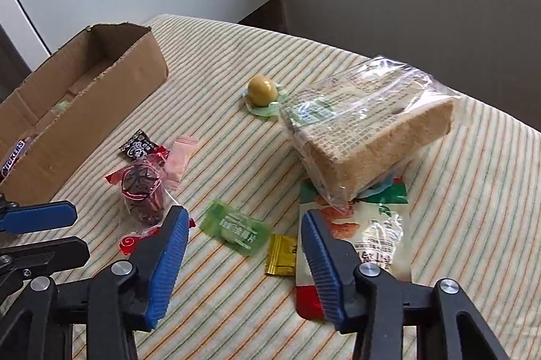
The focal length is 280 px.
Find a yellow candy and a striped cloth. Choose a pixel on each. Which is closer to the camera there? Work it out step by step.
Yellow candy: pixel (261, 89), depth ≈ 24.5 cm
Striped cloth: pixel (240, 359), depth ≈ 12.9 cm
Comparison: 12.9 < 24.5
Closer to the camera: striped cloth
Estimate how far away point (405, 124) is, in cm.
14.7
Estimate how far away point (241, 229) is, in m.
0.18
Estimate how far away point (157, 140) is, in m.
0.25
